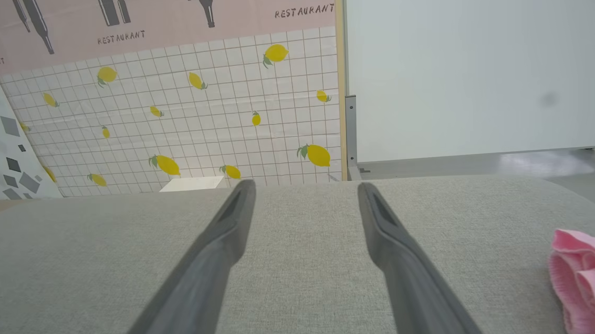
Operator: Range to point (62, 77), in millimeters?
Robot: 880 mm
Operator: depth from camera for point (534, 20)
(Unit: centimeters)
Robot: 81.6 cm
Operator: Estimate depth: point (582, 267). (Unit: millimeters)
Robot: 187 mm
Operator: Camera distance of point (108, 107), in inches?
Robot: 36.1 in
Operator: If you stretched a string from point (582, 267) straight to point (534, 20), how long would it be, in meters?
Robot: 1.015 m
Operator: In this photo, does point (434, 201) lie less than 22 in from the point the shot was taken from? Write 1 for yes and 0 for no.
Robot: 1
